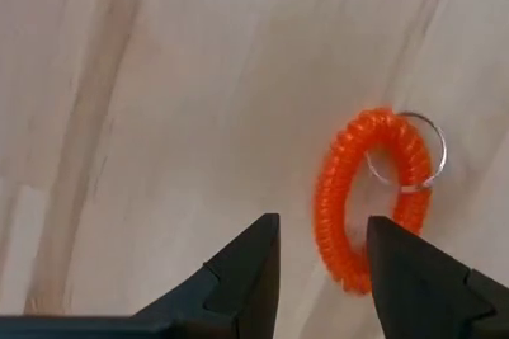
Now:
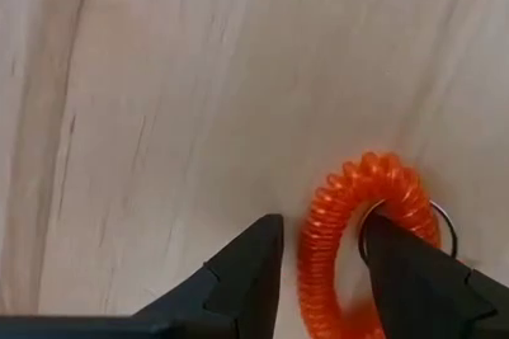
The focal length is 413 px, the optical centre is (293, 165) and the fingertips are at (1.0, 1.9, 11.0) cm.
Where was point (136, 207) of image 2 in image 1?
[159, 194]
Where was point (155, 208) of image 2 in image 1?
[175, 195]
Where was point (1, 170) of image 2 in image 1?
[50, 165]
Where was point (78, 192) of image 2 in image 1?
[111, 182]
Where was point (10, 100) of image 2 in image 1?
[64, 109]
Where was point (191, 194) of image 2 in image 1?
[206, 184]
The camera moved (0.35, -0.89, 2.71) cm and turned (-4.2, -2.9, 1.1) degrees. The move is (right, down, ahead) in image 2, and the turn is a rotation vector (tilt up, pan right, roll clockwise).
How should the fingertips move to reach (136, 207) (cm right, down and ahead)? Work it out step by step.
Same point in image 1: (159, 194)
Lens distortion: small
Without the rotation = (159, 194) rotated by (4.2, 2.9, -1.1) degrees = (182, 166)
Parallax in x = 182 - 136 = 46 px
Pixels from centre = 182 - 293 = -111 px
Depth = (focal length × move right - pixels from centre × move ahead) / parallax = (413 × 0.35 - (-111) × 2.71) / 46 = (144.55 - (-300.81)) / 46 = 445.36 / 46 = 9.7 cm
Right of the camera = (x - centre x) × depth / focal length = (136 - 293) × 9.7 / 413 = -3.7 cm
Down from the camera = (y - centre y) × depth / focal length = (207 - 165) × 9.7 / 413 = 1.0 cm
From the fingertips = (right, down, depth) - fingertips = (-3.7, 1.0, 9.7) - (1.0, 1.9, 11.0) = (-4.7, -0.9, -1.3) cm
Between the fingers? maybe
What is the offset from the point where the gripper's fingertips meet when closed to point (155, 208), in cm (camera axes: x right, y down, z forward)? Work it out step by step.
Same point in image 1: (175, 195)
Lens distortion: small
Without the rotation = (175, 195) rotated by (4.2, 2.9, -1.1) degrees = (198, 167)
Parallax in x = 198 - 155 = 43 px
Pixels from centre = 198 - 293 = -95 px
Depth = (focal length × move right - pixels from centre × move ahead) / parallax = (413 × 0.35 - (-95) × 2.71) / 43 = (144.55 - (-257.45)) / 43 = 402 / 43 = 9.3 cm
Right of the camera = (x - centre x) × depth / focal length = (155 - 293) × 9.3 / 413 = -3.1 cm
Down from the camera = (y - centre y) × depth / focal length = (208 - 165) × 9.3 / 413 = 1.0 cm
From the fingertips = (right, down, depth) - fingertips = (-3.1, 1.0, 9.3) - (1.0, 1.9, 11.0) = (-4.1, -0.9, -1.7) cm
Between the fingers? maybe
